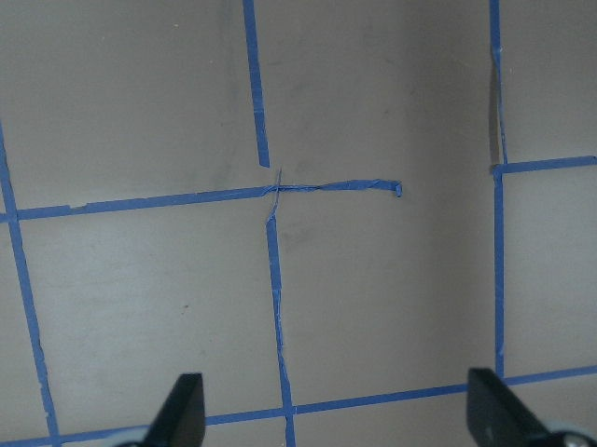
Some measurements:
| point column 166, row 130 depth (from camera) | 40.8 cm |
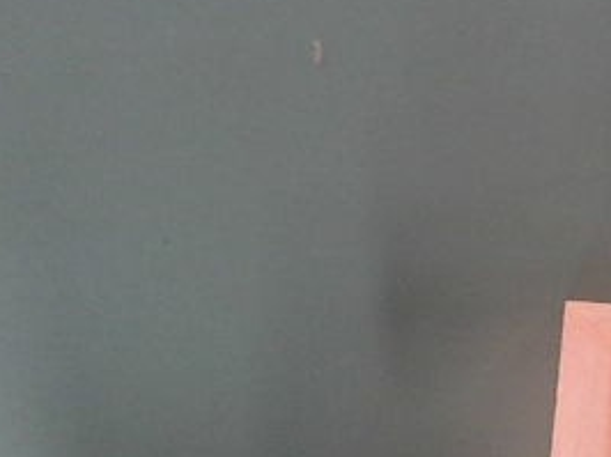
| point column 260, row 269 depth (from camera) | 25.9 cm |
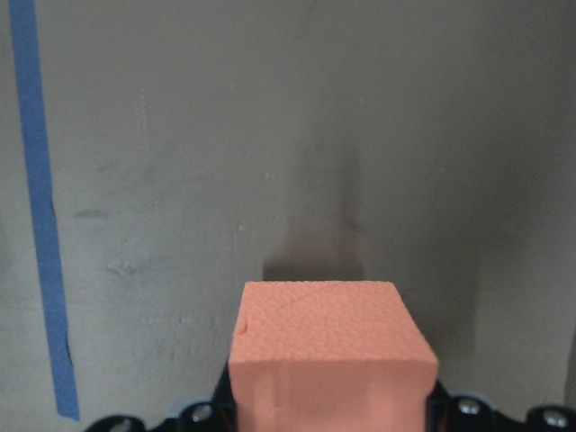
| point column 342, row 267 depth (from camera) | 17.8 cm |
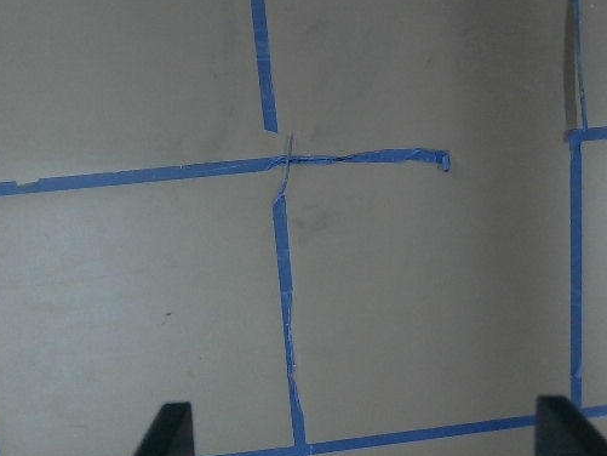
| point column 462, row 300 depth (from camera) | 45.4 cm |
